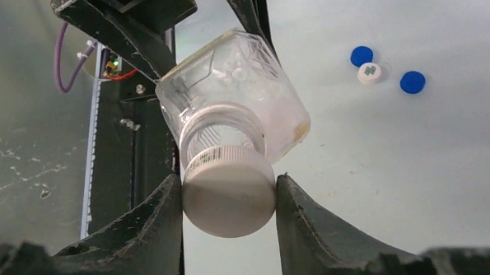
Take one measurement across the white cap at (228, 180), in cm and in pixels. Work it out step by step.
Actual size ≈ 3.7 cm
Endpoints: (228, 146), (228, 237)
Size in the image = 237 − 146 = 91 px
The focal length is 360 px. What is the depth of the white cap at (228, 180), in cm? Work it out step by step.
Depth = focal length × actual size ÷ size in the image = 360 × 3.7 ÷ 91 = 14.6 cm
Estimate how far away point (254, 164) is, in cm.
13.3
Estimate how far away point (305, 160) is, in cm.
45.9
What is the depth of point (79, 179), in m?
0.494
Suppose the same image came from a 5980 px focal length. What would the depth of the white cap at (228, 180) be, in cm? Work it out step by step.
Depth = focal length × actual size ÷ size in the image = 5980 × 3.7 ÷ 91 = 243.1 cm
